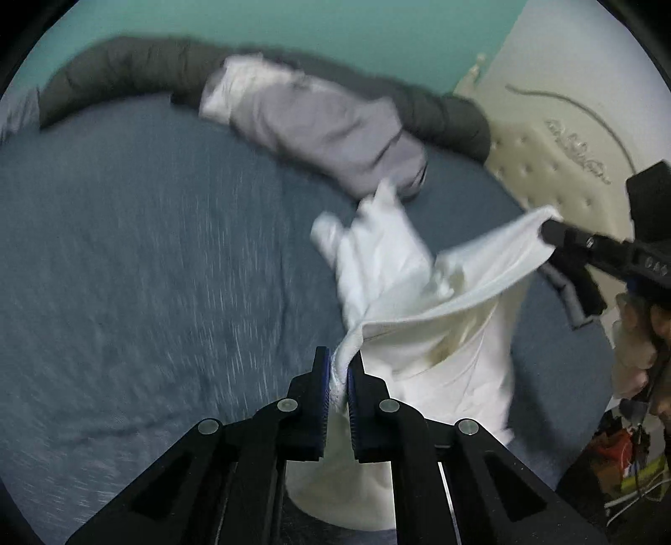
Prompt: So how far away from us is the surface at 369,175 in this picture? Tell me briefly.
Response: 17.1 in or so.

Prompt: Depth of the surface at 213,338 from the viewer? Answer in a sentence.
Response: The depth is 8.0 in.

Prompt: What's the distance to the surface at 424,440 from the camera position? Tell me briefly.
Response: About 2.4 in.

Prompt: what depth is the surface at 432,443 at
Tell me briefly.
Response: 2.4 in from the camera.

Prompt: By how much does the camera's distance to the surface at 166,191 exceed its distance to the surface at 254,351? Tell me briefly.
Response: 2.5 in farther.

